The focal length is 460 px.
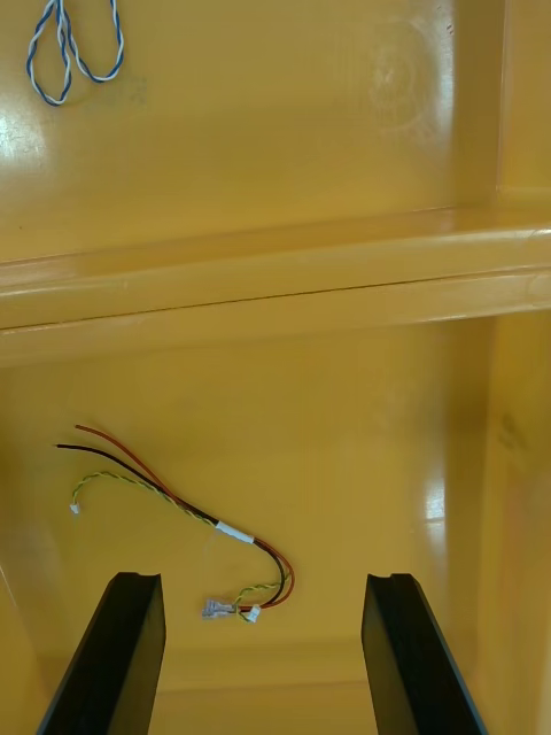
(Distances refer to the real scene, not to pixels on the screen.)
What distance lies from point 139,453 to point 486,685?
0.903 ft

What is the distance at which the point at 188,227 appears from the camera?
0.703 feet

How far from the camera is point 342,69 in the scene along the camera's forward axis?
191 mm

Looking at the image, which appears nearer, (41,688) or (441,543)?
(441,543)

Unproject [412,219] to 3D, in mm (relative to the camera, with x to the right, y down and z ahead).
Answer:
(65, -65, 199)

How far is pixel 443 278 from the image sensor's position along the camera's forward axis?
0.521 feet

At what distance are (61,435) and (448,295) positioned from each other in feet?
0.69

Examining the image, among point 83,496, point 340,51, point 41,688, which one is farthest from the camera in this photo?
point 41,688

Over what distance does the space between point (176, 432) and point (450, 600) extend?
0.21 meters

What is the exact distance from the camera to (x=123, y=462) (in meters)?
0.26

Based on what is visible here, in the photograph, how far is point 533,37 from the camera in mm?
175

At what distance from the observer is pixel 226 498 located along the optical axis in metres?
0.27

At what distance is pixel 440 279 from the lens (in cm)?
15.9

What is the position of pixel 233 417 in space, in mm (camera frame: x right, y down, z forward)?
(-18, 27, 248)

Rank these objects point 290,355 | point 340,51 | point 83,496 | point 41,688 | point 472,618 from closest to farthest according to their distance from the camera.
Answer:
point 340,51
point 290,355
point 83,496
point 472,618
point 41,688

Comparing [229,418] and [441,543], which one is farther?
[441,543]

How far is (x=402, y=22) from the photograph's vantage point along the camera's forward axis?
0.18 metres

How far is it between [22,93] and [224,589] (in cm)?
29.1

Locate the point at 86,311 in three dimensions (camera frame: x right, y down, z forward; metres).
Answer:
(-0.065, -0.020, 0.165)

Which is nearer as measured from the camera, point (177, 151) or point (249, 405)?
point (177, 151)

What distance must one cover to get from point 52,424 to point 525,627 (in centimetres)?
28.0

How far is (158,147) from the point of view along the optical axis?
0.20 metres

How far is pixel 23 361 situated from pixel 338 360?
0.14m
